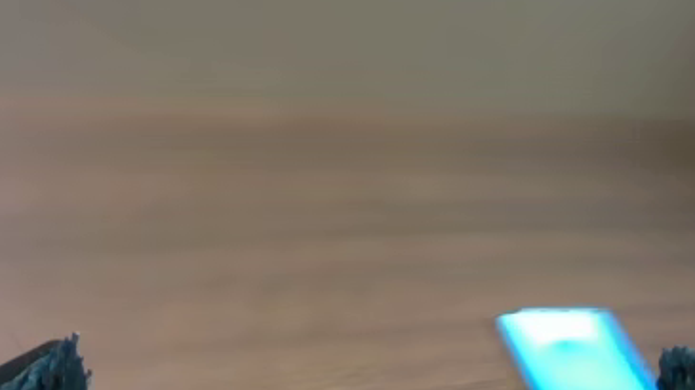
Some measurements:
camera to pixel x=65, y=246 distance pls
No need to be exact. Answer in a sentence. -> The z-distance from the camera to pixel x=65, y=246 is 40cm.
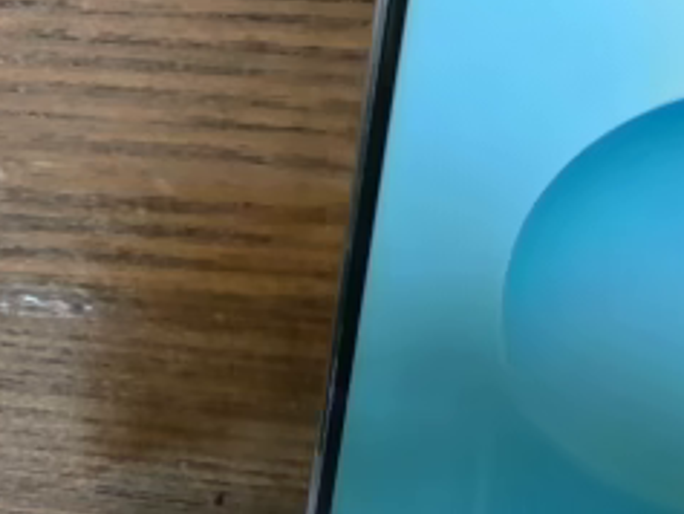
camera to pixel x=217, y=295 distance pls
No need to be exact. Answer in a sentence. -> The z-distance from the camera to pixel x=217, y=295 is 10cm.
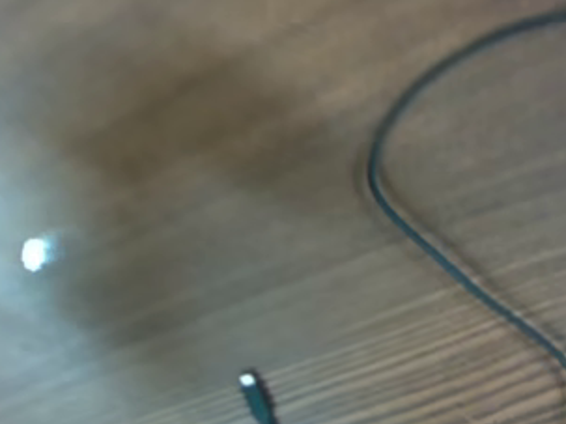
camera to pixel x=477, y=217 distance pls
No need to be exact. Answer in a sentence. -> The z-distance from the camera to pixel x=477, y=217 is 35cm.
